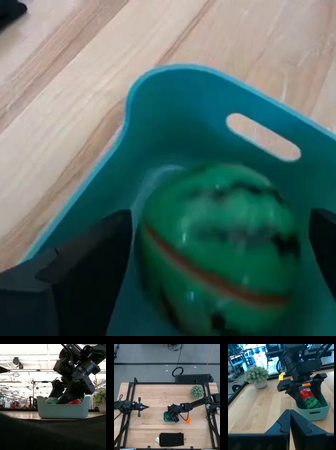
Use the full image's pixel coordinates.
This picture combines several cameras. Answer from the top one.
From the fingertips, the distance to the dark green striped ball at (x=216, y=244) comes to 15 millimetres.
